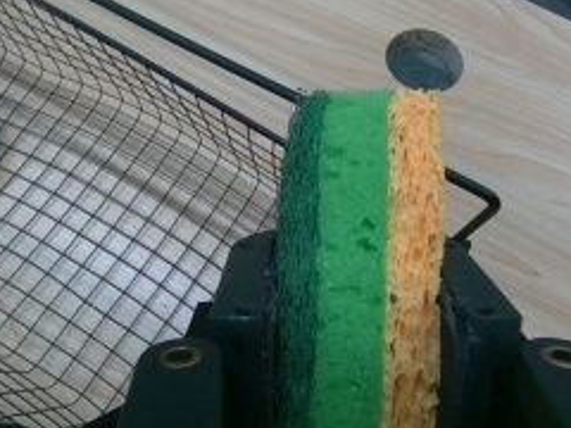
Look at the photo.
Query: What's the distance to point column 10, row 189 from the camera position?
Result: It's about 282 millimetres away.
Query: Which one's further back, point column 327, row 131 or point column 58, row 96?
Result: Point column 58, row 96 is further.
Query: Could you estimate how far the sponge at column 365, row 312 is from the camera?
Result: It's roughly 76 millimetres from the lens.
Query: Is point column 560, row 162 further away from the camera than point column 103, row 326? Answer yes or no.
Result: Yes.
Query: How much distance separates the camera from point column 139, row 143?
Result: Estimated at 295 millimetres.
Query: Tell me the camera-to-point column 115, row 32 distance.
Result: 327 millimetres from the camera.
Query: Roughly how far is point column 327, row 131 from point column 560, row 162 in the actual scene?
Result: Looks like 271 millimetres.
